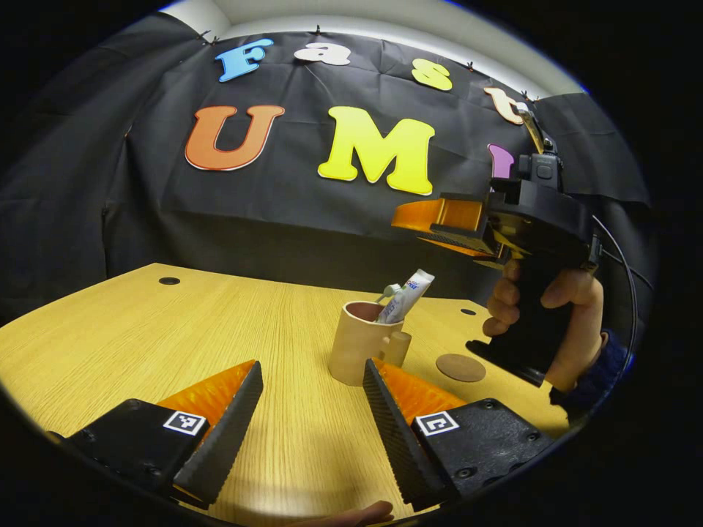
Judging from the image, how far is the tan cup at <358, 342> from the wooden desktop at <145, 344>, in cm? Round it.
26 cm.
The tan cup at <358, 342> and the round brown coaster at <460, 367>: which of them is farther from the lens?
The round brown coaster.
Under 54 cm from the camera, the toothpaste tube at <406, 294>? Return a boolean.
True
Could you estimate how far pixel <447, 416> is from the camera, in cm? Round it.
7 cm.
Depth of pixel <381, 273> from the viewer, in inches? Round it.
27 in.
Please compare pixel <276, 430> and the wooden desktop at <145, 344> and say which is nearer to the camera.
Pixel <276, 430>.
